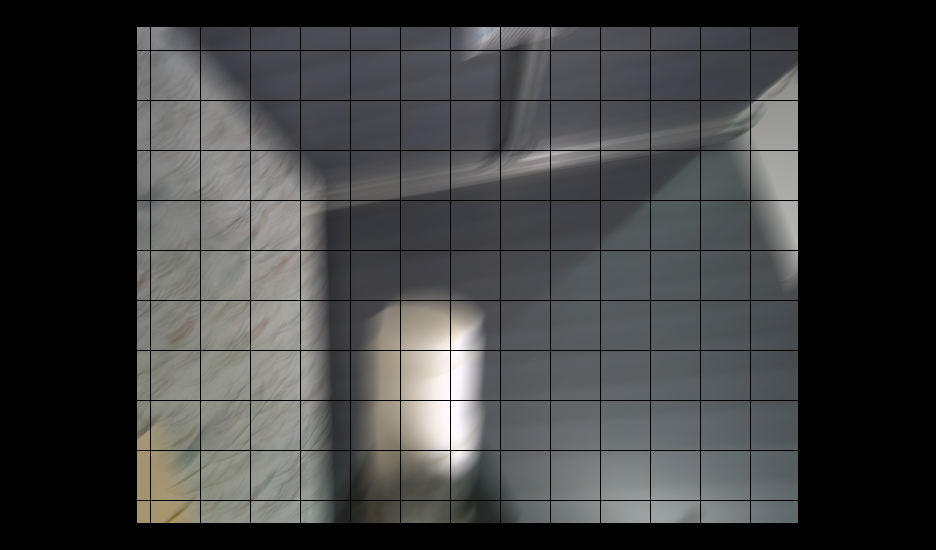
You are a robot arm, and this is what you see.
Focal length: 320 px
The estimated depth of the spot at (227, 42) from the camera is 15.9 inches.
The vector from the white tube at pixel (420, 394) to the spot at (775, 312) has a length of 33.4 inches.
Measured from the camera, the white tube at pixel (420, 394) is 2.5 inches away.
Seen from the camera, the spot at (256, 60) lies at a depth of 17.2 inches.
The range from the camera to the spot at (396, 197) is 29.9 inches.
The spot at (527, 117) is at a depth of 24.5 inches.
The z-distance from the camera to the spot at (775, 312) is 27.2 inches.
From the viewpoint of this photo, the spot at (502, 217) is 29.2 inches away.
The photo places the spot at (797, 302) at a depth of 27.4 inches.
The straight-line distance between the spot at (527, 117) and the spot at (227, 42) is 19.1 inches.
